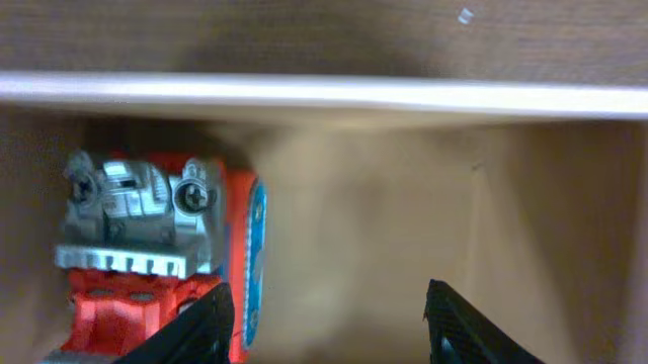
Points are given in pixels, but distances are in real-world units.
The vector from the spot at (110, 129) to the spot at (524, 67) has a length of 8 in.
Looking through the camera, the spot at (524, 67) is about 6 in away.
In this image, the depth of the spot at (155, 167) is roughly 5 in.
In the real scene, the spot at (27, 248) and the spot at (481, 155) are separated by 8 in, point to point.
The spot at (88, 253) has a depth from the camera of 4 in.
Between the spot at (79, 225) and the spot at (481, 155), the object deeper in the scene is the spot at (481, 155).
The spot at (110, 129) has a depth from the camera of 6 in.
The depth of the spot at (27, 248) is 5 in.
